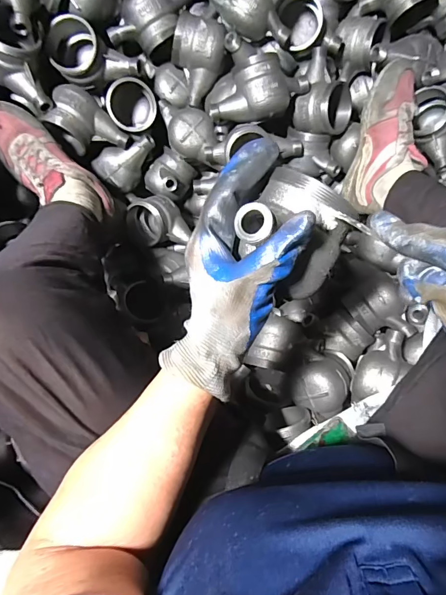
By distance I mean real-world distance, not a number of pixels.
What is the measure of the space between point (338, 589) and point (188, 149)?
2.096 ft

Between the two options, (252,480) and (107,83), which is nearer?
(252,480)

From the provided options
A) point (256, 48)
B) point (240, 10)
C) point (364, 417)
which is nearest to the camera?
point (364, 417)

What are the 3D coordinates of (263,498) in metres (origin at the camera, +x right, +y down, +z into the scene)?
(0.025, 0.122, 0.227)

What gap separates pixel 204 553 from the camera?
0.681 feet

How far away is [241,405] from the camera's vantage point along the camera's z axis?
21.99 inches

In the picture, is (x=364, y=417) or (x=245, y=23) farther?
(x=245, y=23)

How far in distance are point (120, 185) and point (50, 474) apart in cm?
52.5

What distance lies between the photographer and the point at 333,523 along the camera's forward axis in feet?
0.647

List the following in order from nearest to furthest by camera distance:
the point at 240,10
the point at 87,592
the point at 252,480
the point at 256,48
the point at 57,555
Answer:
1. the point at 87,592
2. the point at 57,555
3. the point at 252,480
4. the point at 240,10
5. the point at 256,48

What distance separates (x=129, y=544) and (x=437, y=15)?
84.9cm

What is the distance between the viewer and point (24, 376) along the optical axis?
288 mm

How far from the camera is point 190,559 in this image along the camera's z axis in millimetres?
212

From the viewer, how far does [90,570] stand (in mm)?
231

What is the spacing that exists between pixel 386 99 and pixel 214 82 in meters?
0.279

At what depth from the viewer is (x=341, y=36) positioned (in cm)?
65.8

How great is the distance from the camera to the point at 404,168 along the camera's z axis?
59.9cm

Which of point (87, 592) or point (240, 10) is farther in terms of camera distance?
point (240, 10)

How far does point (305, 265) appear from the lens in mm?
274

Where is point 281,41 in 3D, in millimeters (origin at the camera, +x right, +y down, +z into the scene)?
(92, -391, 610)

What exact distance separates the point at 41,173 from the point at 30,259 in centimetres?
30.5

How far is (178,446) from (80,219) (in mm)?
344

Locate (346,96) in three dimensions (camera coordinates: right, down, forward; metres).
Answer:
(0.212, -0.338, 0.662)
